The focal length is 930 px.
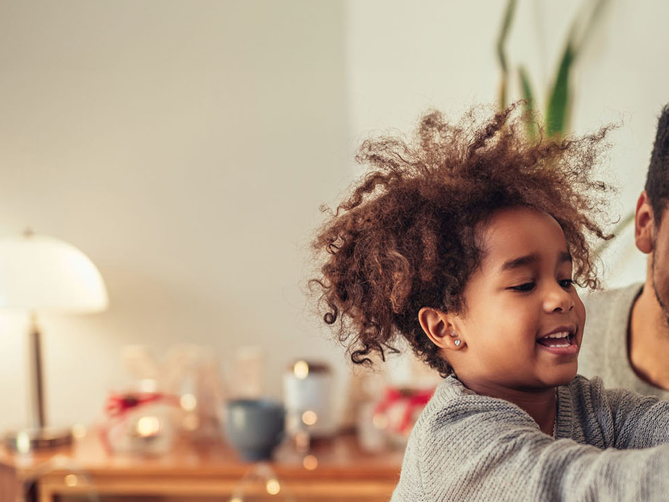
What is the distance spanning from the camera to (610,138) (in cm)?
165

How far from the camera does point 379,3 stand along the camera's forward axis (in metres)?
2.88

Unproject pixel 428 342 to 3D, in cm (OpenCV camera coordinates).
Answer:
(10, 10, 103)

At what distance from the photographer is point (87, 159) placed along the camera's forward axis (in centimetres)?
291

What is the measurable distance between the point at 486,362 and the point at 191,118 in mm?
2134

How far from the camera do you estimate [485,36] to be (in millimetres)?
2658

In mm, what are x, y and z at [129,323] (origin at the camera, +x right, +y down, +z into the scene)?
(-631, 225, 2930)

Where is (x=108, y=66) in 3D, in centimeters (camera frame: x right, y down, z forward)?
(-69, -57, 291)

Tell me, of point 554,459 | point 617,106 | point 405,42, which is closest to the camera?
point 554,459

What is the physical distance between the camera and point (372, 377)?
7.82ft

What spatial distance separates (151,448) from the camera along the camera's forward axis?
7.46 feet

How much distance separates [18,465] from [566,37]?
5.69 ft

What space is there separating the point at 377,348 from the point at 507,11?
168 cm

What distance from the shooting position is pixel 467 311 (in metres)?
0.97

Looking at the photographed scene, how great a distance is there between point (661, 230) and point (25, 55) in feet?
7.58

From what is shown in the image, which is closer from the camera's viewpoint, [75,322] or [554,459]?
[554,459]

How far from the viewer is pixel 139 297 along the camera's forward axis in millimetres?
2928

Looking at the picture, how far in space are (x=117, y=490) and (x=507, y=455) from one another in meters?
1.65

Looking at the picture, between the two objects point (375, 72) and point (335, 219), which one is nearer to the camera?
point (335, 219)

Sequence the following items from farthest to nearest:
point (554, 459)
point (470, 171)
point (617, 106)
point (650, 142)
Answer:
point (617, 106)
point (650, 142)
point (470, 171)
point (554, 459)

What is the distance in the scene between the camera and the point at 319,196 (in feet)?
9.58

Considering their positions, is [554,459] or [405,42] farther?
[405,42]

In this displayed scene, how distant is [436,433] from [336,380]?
5.43 feet
